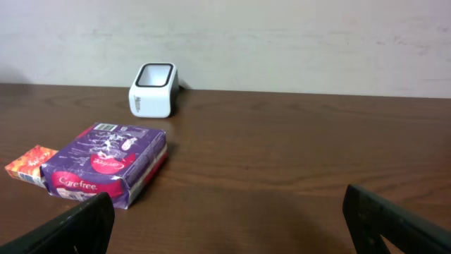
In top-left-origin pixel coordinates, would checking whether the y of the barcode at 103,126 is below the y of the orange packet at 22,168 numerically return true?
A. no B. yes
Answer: B
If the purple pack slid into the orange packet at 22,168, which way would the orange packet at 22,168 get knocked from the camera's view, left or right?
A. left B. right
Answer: A
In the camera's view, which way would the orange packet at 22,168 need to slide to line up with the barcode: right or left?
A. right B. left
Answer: A
